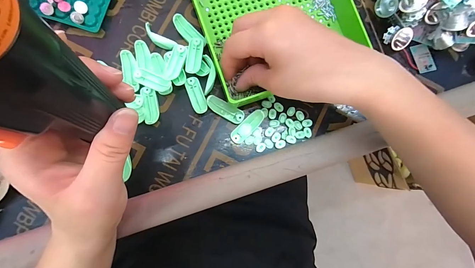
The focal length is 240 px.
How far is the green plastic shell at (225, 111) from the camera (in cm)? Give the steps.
Edges: (206, 99), (243, 120)
Actual size ≈ 4.4 cm
Apparent size = √((243 - 206)² + (120 - 99)²) = 43 px
Distance = focal length · actual size / apparent size = 240 · 4.4 / 43 = 24.6 cm
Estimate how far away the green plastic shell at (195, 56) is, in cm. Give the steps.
Edges: (197, 38), (191, 74)
Actual size ≈ 3.7 cm
Apparent size = √((197 - 191)² + (74 - 38)²) = 36 px
Distance = focal length · actual size / apparent size = 240 · 3.7 / 36 = 24.7 cm
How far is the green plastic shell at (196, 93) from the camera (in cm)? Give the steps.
Edges: (189, 77), (202, 113)
Actual size ≈ 4.0 cm
Apparent size = √((202 - 189)² + (113 - 77)²) = 38 px
Distance = focal length · actual size / apparent size = 240 · 4.0 / 38 = 25.3 cm
